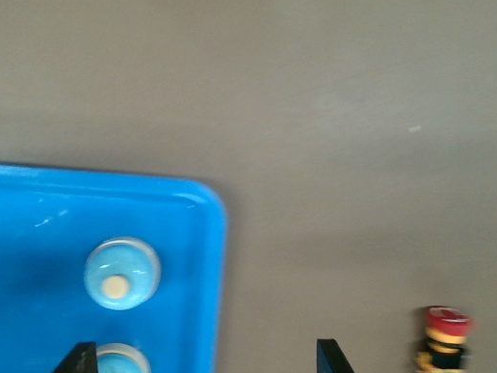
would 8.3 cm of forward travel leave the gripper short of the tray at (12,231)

yep

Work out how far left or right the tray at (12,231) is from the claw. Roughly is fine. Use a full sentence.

To line the gripper up with the tray at (12,231), it needs to move 18 cm left.

